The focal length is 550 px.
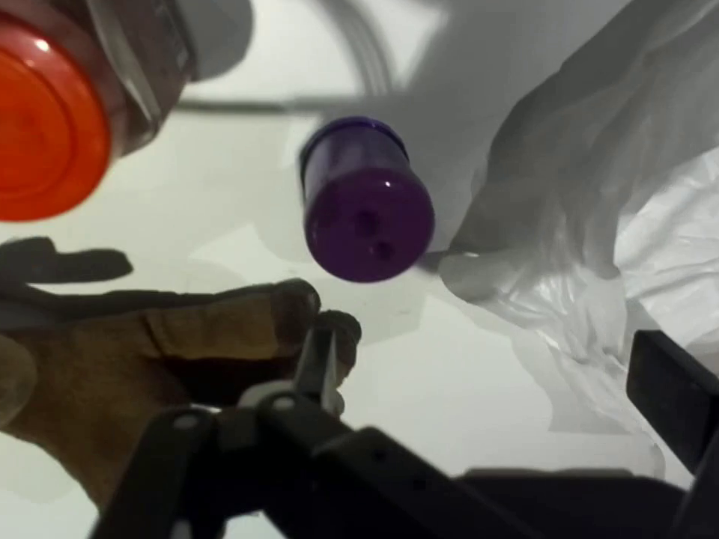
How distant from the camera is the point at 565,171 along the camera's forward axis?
0.235 m

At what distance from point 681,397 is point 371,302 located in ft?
0.533

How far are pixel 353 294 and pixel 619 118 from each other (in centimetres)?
14.0

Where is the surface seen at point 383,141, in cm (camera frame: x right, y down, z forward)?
(0.9, -4.7, 20.3)

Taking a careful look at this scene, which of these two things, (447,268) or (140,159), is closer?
(140,159)

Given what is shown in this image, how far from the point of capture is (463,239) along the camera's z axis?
0.259 meters

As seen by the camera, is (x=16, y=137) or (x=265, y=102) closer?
(x=16, y=137)

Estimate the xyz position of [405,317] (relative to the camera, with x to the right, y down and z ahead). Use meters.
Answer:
(0.024, 0.025, 0.282)

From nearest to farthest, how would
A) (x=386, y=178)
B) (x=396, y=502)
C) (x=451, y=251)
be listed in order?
1. (x=396, y=502)
2. (x=386, y=178)
3. (x=451, y=251)

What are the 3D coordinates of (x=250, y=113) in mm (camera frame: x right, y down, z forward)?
(-42, -61, 216)

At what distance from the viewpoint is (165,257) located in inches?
9.73

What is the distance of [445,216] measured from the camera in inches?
9.91

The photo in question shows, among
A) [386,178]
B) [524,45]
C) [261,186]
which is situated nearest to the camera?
[386,178]

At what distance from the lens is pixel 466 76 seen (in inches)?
8.53

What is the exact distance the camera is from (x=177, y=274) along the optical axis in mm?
253

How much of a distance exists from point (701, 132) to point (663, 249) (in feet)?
0.203

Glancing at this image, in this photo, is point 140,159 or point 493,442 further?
point 493,442

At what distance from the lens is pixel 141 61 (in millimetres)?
135

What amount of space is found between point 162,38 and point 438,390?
0.759 ft

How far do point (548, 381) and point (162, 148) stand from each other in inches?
9.67

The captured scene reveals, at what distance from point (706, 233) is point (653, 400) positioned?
169 mm

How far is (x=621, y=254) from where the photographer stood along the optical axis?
26.8cm

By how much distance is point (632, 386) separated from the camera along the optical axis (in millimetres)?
155
